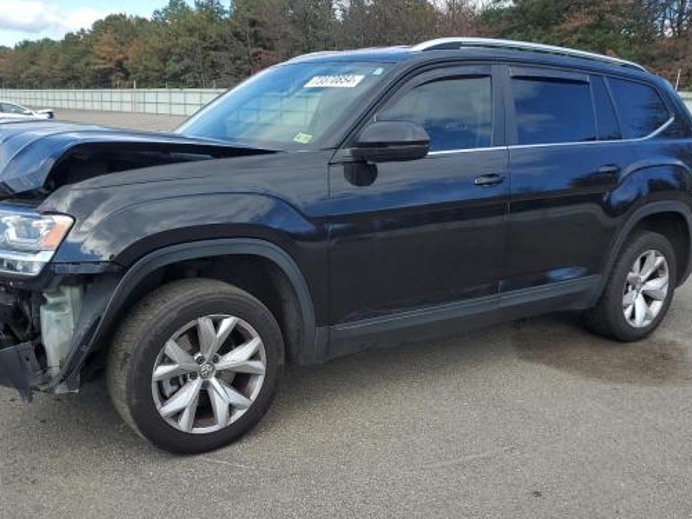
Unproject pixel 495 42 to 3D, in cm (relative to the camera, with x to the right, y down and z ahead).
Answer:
(88, -128, 431)

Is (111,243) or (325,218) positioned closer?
(111,243)

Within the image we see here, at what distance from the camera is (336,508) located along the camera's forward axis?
116 inches

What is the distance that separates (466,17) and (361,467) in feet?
133

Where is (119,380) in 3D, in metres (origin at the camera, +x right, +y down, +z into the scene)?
(-0.98, 0.52, 3.05)

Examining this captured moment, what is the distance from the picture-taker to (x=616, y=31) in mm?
33977

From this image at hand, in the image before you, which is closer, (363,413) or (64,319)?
(64,319)

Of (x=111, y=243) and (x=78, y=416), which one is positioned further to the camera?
(x=78, y=416)

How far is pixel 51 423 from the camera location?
140 inches

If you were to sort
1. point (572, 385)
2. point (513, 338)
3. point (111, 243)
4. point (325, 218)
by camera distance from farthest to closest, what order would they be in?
1. point (513, 338)
2. point (572, 385)
3. point (325, 218)
4. point (111, 243)

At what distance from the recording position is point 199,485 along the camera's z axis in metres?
3.07

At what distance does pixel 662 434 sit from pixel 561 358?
1.10 meters

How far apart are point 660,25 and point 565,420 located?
3672cm

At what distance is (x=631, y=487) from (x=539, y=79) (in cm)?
241

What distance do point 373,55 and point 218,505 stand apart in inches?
99.9

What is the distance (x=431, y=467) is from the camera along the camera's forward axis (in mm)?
3295

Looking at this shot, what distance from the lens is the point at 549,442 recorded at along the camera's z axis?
356cm

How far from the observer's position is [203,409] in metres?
3.39

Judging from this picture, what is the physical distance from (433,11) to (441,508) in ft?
145

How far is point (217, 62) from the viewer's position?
64094 mm

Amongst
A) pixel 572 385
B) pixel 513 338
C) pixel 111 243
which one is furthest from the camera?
pixel 513 338

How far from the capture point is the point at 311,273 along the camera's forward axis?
3.44 metres

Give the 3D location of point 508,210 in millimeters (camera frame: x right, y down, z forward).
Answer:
(909, -273, 4068)
